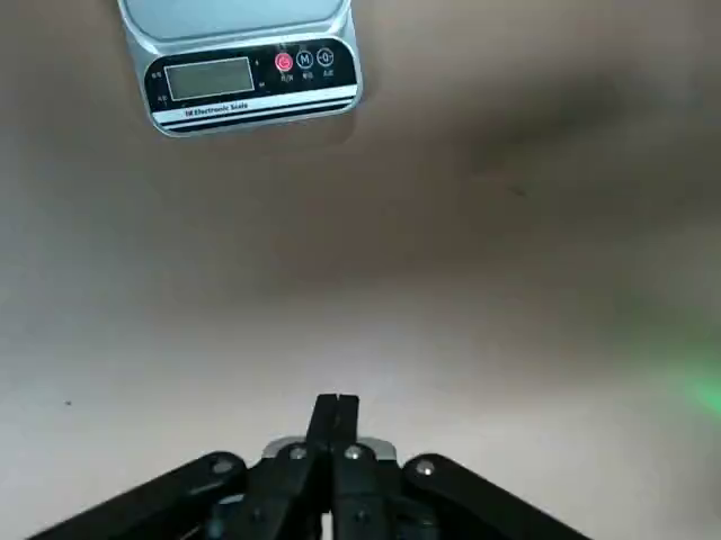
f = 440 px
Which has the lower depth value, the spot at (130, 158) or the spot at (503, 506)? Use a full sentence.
When the spot at (130, 158) and the spot at (503, 506) are compared by distance to the camera, the closer is the spot at (503, 506).

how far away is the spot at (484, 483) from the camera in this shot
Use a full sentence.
Seen from the camera, the spot at (484, 483) lies at a depth of 9.8 centimeters.

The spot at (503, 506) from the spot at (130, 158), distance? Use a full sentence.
Taking depth into account, the spot at (503, 506) and the spot at (130, 158) are 32.1 centimeters apart.

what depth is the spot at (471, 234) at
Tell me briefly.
The spot at (471, 234) sits 37.5 centimeters from the camera.

